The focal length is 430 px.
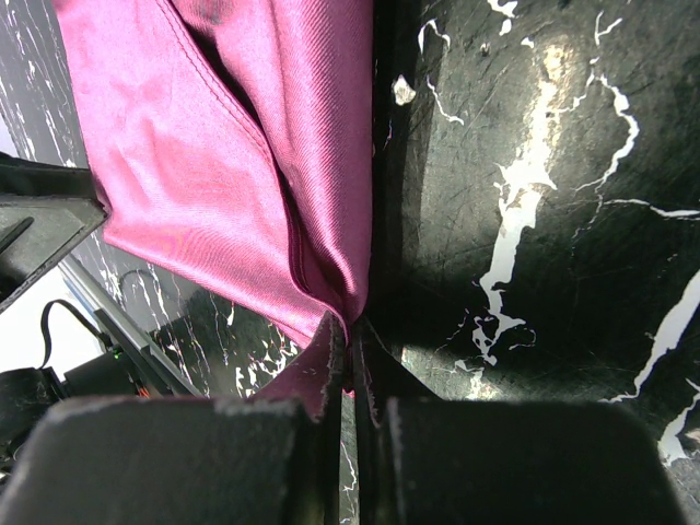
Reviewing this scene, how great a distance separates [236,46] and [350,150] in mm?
55

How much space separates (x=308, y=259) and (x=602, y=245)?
3.13 inches

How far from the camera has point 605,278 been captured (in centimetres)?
8.7

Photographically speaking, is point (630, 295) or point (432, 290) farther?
point (432, 290)

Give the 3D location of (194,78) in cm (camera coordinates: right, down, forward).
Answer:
(-5.8, -6.8, 15.3)

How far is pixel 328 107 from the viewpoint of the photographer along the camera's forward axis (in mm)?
103

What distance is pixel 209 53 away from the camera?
0.15 metres

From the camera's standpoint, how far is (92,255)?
0.45 m

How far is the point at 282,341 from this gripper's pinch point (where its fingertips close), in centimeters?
6.5

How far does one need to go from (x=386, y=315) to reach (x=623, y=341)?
0.07m

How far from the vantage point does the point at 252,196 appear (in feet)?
0.50

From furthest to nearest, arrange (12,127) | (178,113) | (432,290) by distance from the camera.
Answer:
(12,127) → (178,113) → (432,290)

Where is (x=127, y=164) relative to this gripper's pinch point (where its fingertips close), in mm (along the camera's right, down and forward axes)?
(-111, -70, 61)

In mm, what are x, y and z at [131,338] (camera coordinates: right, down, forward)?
(-246, 79, 470)

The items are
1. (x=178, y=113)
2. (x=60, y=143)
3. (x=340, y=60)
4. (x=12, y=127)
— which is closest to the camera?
(x=340, y=60)

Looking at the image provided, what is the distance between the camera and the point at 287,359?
20.7 cm

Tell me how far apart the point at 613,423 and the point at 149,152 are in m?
0.20

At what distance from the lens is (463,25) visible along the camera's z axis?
8.7cm

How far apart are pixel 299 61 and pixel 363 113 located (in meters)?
0.02

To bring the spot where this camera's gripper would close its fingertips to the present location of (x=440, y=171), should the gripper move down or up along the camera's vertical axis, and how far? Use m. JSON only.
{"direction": "up", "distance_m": 0.043}

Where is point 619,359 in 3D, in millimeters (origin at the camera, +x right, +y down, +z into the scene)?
(57, 20, 91)

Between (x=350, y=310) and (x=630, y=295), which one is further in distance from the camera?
(x=350, y=310)

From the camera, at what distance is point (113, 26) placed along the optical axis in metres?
0.18

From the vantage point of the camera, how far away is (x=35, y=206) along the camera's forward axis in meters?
0.22

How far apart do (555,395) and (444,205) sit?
55 millimetres

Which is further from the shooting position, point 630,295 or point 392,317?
point 392,317

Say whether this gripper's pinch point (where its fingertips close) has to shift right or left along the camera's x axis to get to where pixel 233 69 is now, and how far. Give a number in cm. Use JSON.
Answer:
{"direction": "left", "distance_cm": 3.7}
